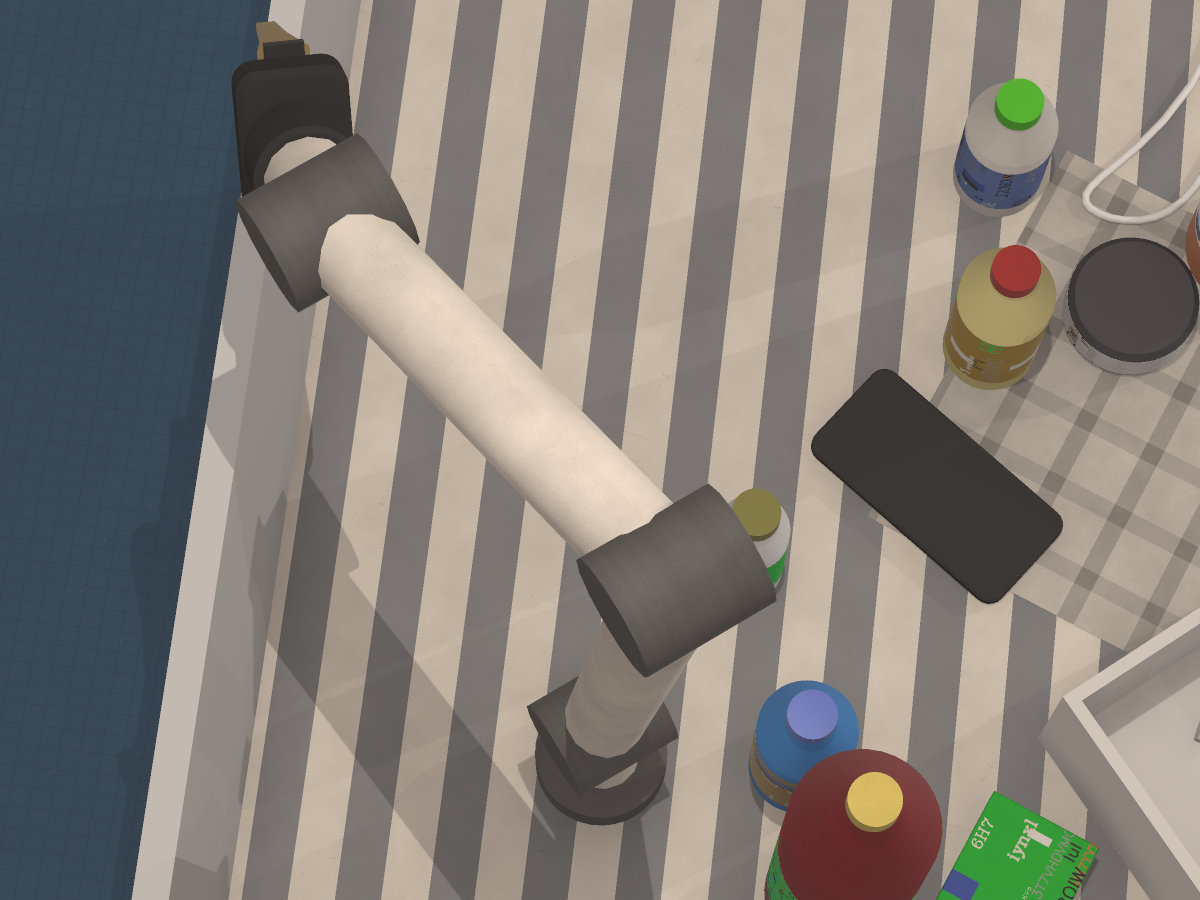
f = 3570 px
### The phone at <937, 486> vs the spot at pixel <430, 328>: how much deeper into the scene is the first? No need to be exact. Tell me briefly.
Estimated 0.6 m.

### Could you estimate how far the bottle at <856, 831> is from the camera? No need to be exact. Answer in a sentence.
I'd estimate 1.9 m.

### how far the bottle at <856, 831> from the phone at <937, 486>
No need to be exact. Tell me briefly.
Around 0.4 m, point to point.

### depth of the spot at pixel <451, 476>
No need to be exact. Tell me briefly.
Somewhere near 2.3 m.

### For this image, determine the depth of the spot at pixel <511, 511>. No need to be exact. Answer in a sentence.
The depth is 2.3 m.

